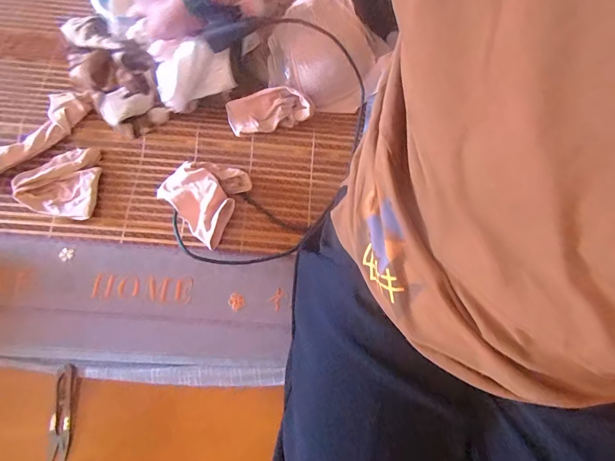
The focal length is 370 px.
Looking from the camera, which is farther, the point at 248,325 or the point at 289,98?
the point at 289,98

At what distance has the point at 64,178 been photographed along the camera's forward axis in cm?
52.8

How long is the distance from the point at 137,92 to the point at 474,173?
0.520 meters

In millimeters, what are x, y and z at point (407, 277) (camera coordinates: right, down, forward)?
(84, 39, 308)

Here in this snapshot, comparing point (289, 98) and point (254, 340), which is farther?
point (289, 98)

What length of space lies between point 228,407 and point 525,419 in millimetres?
313

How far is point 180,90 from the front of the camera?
50.8 cm

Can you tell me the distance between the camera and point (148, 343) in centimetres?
45.1

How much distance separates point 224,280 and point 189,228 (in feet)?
0.295

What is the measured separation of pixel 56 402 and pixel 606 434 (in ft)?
1.879

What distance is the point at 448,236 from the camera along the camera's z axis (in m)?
0.253

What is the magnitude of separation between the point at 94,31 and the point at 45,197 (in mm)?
267

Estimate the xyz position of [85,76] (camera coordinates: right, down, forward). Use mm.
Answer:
(-338, -234, 564)

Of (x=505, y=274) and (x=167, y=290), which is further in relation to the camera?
(x=167, y=290)

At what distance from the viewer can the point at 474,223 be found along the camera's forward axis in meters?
0.230

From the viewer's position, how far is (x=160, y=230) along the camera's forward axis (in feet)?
1.682

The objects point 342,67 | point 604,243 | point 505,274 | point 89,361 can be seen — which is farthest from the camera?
point 342,67

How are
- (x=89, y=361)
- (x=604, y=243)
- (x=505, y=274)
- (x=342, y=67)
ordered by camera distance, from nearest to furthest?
(x=604, y=243), (x=505, y=274), (x=89, y=361), (x=342, y=67)

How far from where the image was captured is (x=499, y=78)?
0.175m

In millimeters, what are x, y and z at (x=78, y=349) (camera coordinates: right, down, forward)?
(-277, 144, 446)

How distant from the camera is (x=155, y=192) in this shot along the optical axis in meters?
0.531

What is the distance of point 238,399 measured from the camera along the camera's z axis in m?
0.439

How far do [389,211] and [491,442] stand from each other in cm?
24.4
